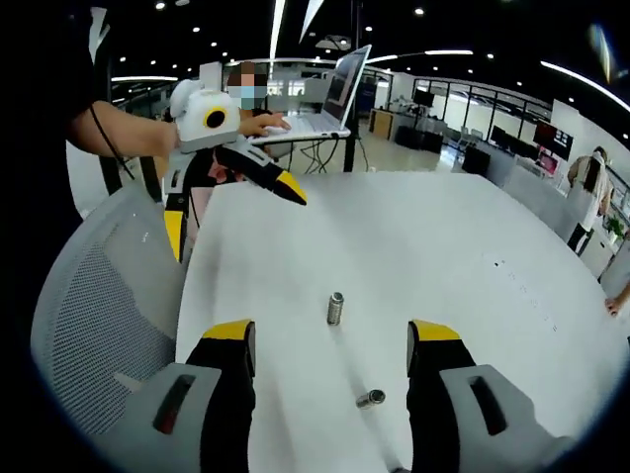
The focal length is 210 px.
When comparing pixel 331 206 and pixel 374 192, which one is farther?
pixel 374 192

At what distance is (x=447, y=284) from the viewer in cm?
29.7

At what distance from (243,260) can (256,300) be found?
0.287ft

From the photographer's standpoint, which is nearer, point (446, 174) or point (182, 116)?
point (182, 116)

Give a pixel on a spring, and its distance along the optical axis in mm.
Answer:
[336,307], 232 mm

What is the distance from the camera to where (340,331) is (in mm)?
244

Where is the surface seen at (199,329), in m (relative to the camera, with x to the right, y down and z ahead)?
(-0.157, 0.124, 0.231)

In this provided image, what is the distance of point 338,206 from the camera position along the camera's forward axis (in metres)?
0.491

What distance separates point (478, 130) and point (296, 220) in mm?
5753

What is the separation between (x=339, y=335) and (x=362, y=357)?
0.133 ft

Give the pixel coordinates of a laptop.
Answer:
(330, 92)

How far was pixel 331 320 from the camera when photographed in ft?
0.815

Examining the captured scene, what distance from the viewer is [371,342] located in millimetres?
228

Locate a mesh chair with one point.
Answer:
(88, 325)

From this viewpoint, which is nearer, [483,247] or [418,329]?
[418,329]

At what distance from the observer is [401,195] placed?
556 mm

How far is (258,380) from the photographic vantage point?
0.187 metres

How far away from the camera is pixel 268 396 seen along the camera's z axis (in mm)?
172

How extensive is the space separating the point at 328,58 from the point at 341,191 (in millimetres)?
5976

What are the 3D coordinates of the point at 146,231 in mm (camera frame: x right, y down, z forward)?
(-273, -7, 259)
